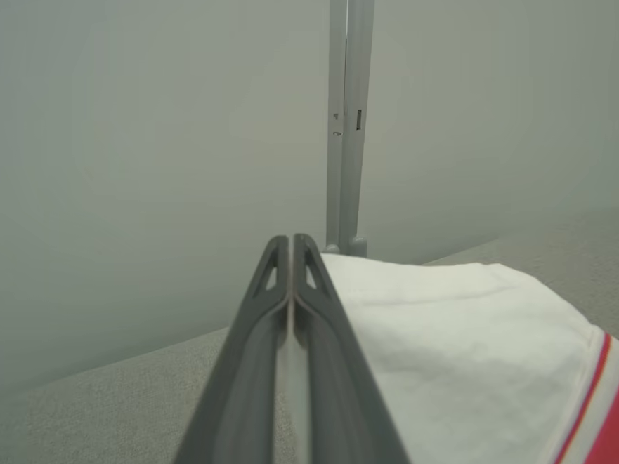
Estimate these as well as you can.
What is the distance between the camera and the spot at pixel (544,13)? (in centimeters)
About 64.0 cm from the camera.
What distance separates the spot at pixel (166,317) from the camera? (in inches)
Somewhere near 23.5 in.
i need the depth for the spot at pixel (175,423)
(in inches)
Estimated at 10.9 in.
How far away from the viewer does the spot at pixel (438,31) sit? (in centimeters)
About 57.7 cm.
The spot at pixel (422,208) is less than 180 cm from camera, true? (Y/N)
Y.
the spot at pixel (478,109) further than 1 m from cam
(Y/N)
N.
